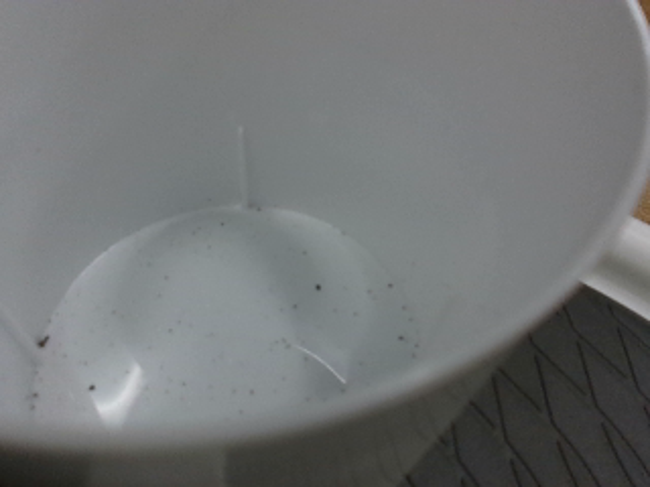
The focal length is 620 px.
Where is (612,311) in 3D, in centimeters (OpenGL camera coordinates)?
(5.9, -1.5, -13.3)

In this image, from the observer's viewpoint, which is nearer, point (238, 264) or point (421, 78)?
point (421, 78)

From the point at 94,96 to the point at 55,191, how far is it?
0.017m

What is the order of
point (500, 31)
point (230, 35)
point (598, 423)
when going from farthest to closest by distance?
point (598, 423), point (230, 35), point (500, 31)

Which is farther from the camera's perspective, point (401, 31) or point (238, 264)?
point (238, 264)

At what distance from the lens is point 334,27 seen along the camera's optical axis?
92mm

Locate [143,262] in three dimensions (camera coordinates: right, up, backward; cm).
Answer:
(-3.6, -0.4, -11.8)

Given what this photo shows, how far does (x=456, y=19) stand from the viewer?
0.258 feet

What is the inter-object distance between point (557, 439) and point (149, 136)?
0.091 m

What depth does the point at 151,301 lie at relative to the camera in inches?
4.53

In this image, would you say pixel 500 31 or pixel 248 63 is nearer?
pixel 500 31

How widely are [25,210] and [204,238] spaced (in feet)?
0.110

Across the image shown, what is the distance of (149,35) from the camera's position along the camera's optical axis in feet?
0.302

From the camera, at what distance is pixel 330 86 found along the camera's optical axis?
0.331 feet

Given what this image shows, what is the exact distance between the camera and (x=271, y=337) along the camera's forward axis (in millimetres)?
114

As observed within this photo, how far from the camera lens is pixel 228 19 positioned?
0.093 metres

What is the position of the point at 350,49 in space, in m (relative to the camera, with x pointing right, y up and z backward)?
(0.002, 0.029, -0.094)

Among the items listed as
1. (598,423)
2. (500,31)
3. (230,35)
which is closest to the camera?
(500,31)

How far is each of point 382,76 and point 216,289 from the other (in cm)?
5.1

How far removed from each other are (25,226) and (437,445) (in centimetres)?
7.9

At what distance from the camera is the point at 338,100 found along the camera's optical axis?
10.2cm

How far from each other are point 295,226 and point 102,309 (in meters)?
0.039

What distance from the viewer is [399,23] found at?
8.6 centimetres
